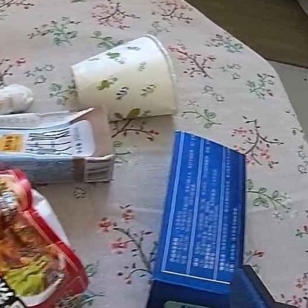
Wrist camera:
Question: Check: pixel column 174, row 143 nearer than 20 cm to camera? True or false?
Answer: False.

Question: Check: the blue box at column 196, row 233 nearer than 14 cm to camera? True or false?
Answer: False.

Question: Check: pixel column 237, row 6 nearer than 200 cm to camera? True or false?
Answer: True.

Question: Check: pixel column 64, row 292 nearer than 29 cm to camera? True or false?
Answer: True.

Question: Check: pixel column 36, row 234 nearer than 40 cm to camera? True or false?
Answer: True.

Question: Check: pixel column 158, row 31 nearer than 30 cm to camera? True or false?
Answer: False.

